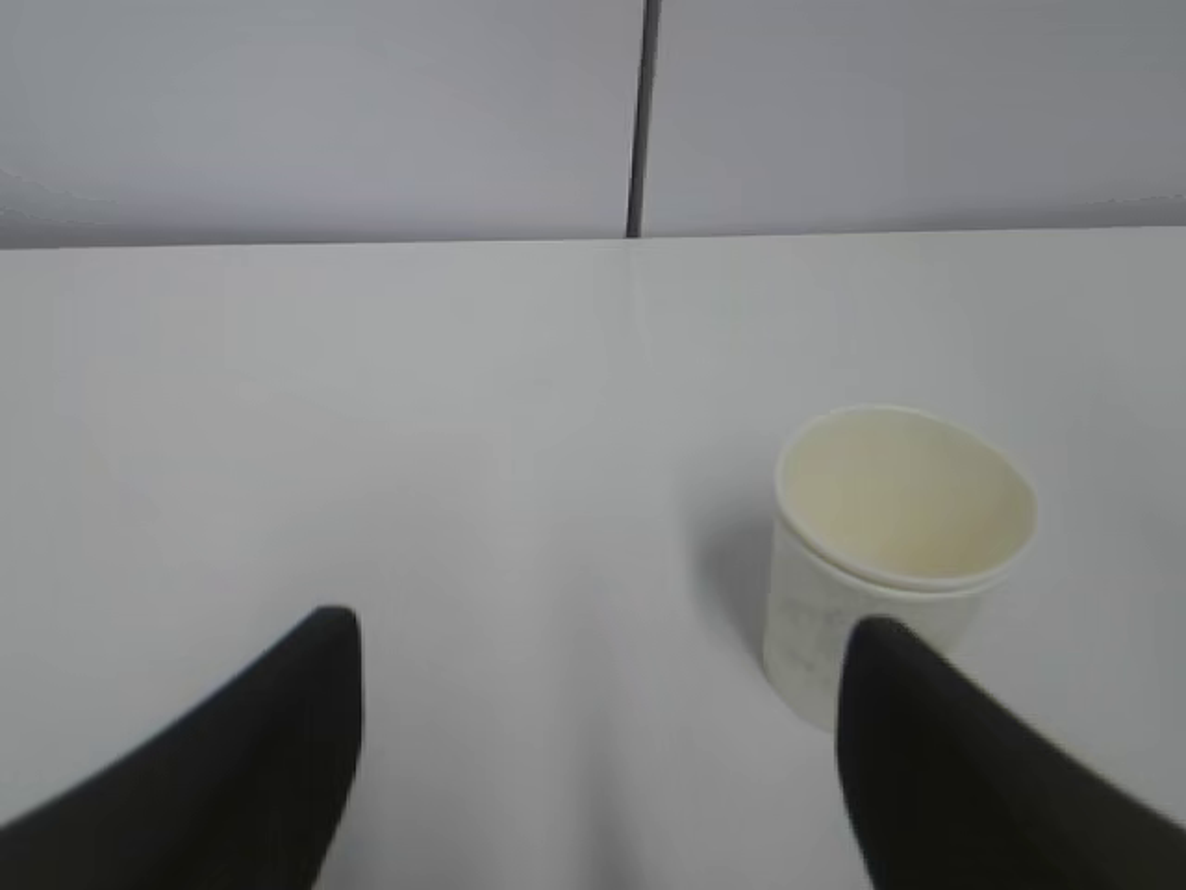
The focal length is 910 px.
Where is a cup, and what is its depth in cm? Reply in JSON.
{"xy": [908, 518], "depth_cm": 29.0}
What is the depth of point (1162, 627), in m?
0.327
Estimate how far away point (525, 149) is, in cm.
49.5
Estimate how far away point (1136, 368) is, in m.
0.445
